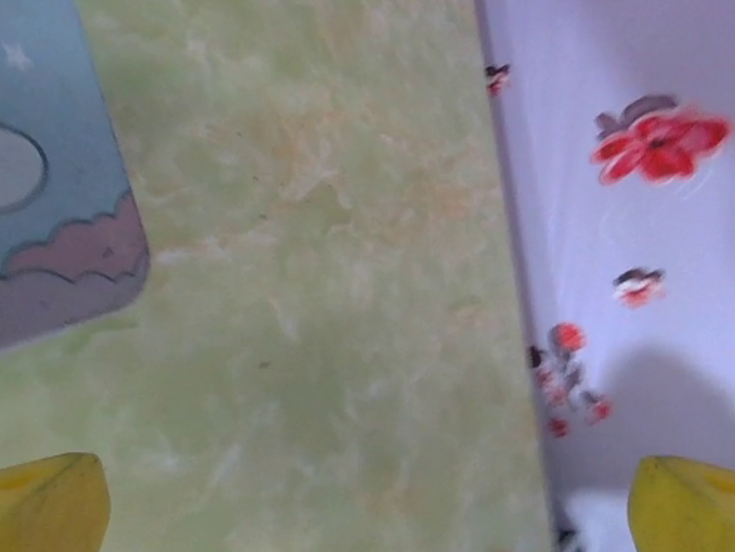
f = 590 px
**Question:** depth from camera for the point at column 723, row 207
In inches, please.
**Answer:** 20.9in

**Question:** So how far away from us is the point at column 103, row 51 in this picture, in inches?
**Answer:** 8.9in

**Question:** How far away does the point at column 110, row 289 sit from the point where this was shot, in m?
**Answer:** 0.133m

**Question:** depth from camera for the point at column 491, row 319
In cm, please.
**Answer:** 49.8cm

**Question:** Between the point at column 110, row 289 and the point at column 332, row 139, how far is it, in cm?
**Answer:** 23.2cm

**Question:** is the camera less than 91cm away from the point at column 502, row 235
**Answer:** yes

